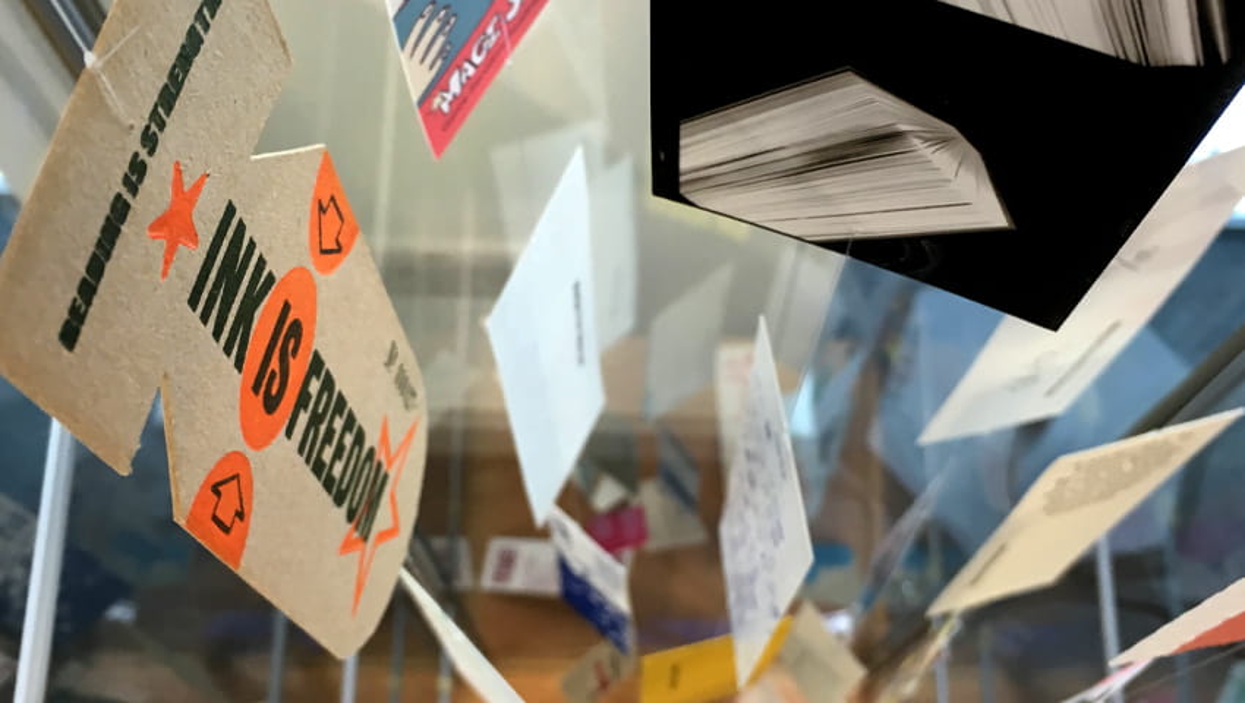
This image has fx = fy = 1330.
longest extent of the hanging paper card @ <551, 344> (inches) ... 5.9
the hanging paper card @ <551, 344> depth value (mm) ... 536
